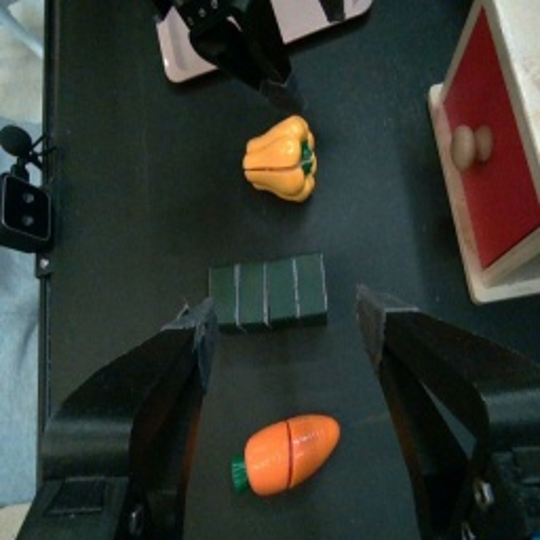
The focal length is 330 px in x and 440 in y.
what is distance between the carrot at pixel (285, 454) and pixel (469, 254)
Roughly is fine.
Answer:
Measured in 3D, the distance from the carrot at pixel (285, 454) to pixel (469, 254) is 18 centimetres.
the depth at the carrot at pixel (285, 454)? Roughly is fine.
Answer:
The camera is separated from the carrot at pixel (285, 454) by 23 centimetres.
Give me the depth of the squash at pixel (281, 161). Roughly is fine.
Answer:
The squash at pixel (281, 161) appears at a camera distance of 26 centimetres.
